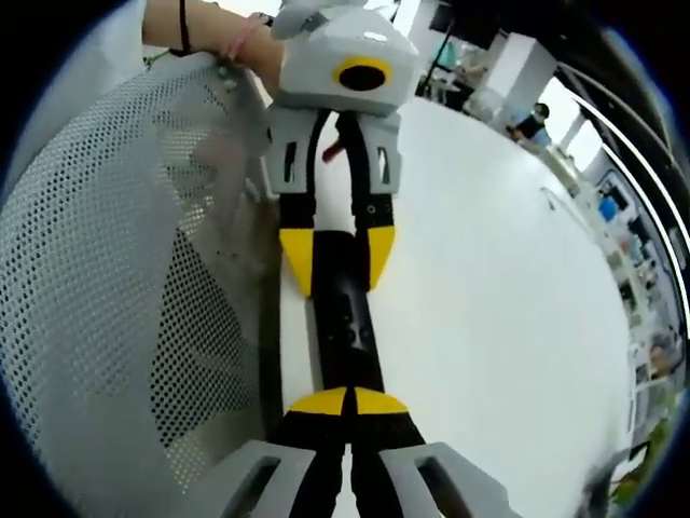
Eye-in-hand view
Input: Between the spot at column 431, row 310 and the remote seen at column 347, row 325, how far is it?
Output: 8.1 centimeters.
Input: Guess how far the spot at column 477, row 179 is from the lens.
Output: 32.0 centimeters.
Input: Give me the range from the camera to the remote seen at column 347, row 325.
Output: 13.9 centimeters.
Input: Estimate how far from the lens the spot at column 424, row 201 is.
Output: 24.7 centimeters.
